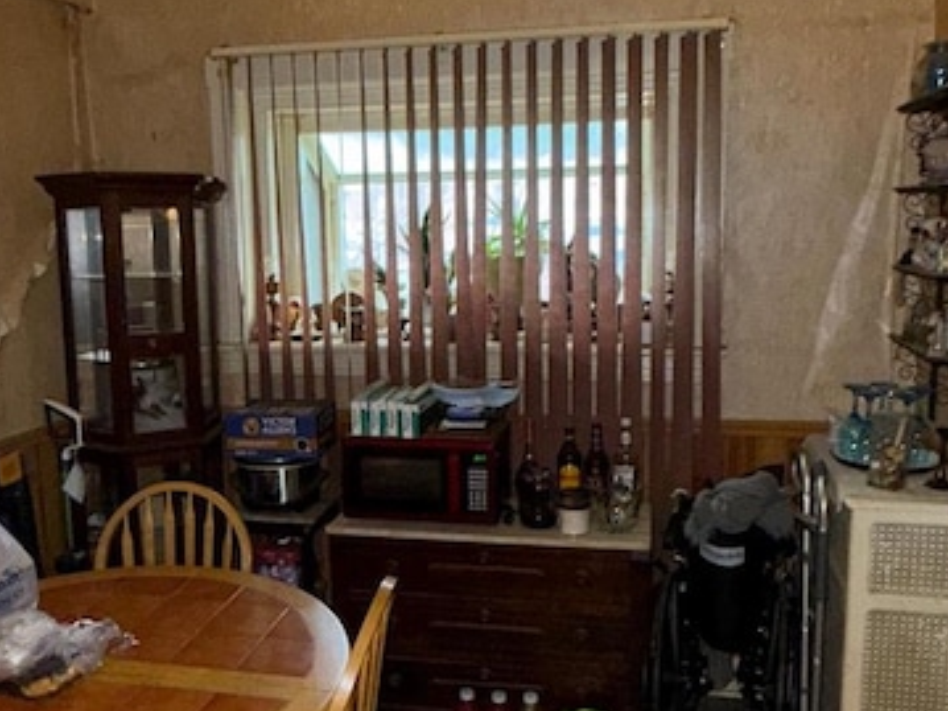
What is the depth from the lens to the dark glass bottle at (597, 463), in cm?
326.6
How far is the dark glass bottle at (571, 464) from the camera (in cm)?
303.1
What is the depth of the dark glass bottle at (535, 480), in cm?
306.8
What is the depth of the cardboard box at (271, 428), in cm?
327.5
